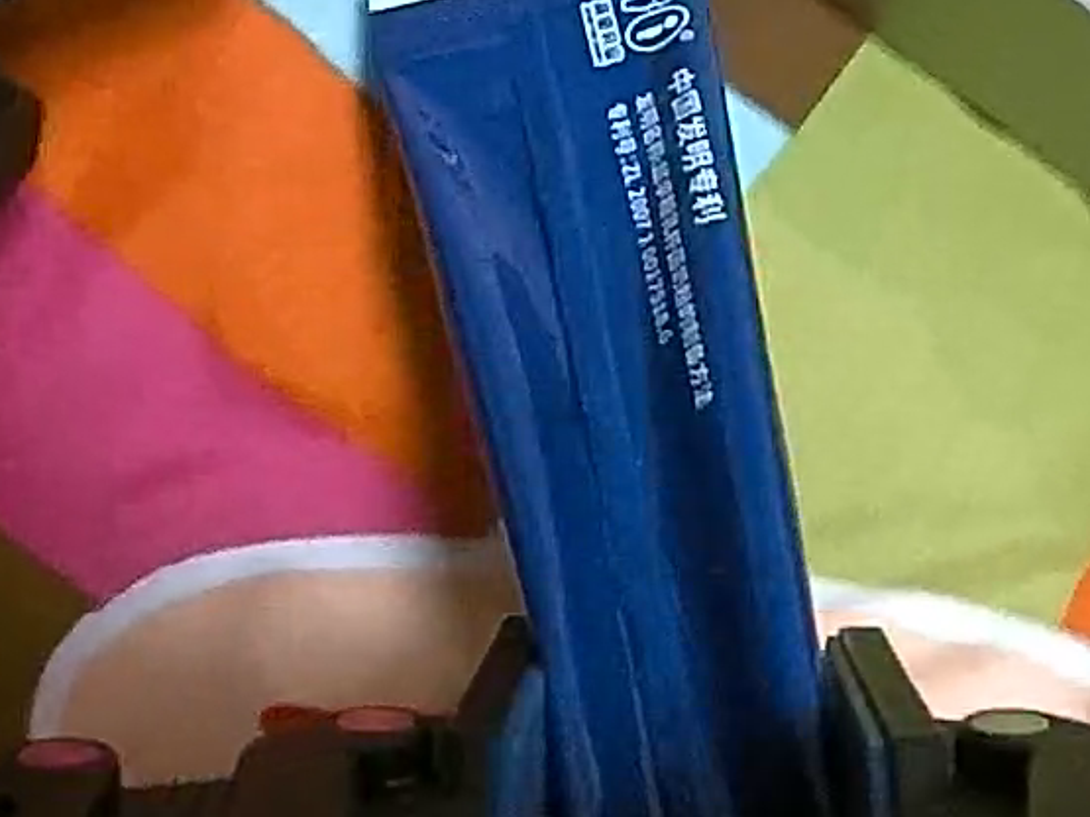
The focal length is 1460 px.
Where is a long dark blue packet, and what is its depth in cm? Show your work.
Pixel: (552, 77)
Endpoints: (504, 510), (787, 462)
Span in pixels = sqrt((787 - 504)^2 + (510 - 462)^2) = 287 px
True span ≈ 2.8 cm
Distance = focal length * true span / span in pixels = 1460 * 2.8 / 287 = 14.2 cm
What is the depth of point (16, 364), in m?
0.165
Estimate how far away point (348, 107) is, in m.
0.196
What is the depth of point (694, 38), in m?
0.164
